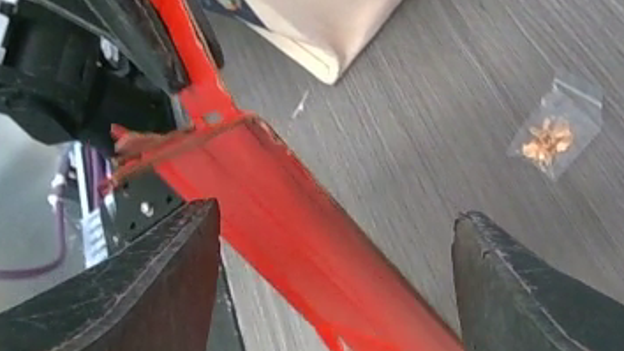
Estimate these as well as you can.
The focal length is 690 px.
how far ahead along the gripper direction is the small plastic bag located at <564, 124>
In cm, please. 17.7
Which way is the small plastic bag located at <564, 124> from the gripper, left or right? right
